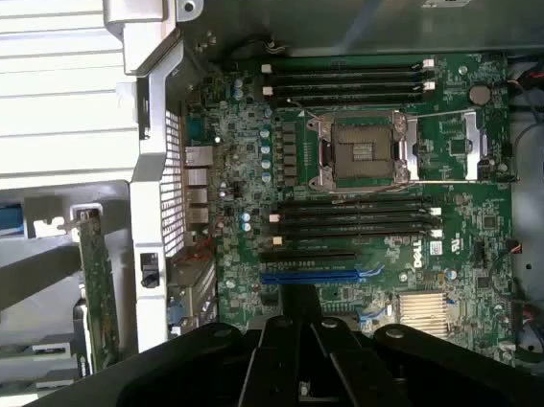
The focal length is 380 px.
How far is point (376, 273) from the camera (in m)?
0.356
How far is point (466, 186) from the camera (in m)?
0.355
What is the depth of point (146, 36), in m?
0.209
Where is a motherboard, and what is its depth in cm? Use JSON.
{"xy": [353, 176], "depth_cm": 35.5}
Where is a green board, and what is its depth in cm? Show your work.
Location: (229, 110)
Endpoints: (211, 212), (511, 207)
Size in pixels = √((511 − 211)² + (212 − 207)²) = 300 px
Physical size ≈ 28.5 cm
Depth = focal length × physical size / size in pixels = 380 × 28.5 / 300 = 36.1 cm
